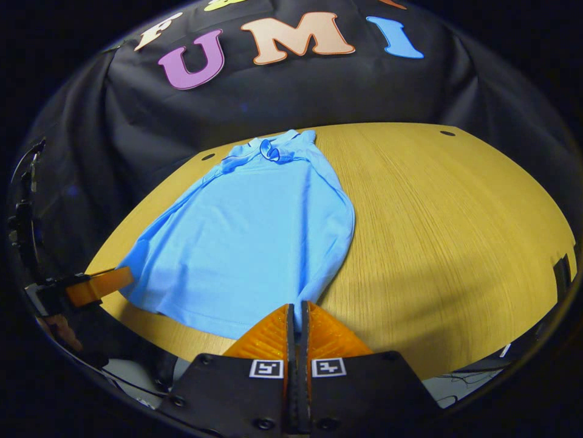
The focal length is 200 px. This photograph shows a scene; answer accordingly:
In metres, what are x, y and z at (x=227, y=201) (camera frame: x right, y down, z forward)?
(-0.113, -0.036, 0.329)

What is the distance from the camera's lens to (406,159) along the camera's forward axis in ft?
1.068

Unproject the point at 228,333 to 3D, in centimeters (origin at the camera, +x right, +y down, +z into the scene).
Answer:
(-5.9, 11.9, 14.5)

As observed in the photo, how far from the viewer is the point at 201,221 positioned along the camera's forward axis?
295mm

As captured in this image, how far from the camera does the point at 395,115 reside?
56.9cm

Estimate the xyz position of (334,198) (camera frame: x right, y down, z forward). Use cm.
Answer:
(6.0, -3.4, 26.9)

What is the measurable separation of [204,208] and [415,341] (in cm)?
36.4

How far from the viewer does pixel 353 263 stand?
17.9 cm

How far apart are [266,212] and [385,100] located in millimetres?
665

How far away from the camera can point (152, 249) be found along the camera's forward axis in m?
0.259

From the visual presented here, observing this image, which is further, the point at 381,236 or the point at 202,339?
the point at 381,236

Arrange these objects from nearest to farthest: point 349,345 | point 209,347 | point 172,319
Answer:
point 349,345 < point 209,347 < point 172,319

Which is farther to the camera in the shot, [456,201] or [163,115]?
[163,115]

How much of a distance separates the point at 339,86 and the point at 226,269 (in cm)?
71.5

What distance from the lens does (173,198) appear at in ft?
1.366

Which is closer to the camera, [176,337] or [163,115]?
[176,337]

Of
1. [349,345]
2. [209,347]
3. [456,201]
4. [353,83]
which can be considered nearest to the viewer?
[349,345]

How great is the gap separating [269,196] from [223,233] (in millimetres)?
101

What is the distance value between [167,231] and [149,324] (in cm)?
18.6

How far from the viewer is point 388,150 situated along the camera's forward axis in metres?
0.371

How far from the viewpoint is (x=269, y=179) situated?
0.361 metres

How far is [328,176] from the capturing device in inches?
12.37

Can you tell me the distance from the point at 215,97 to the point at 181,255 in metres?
0.687
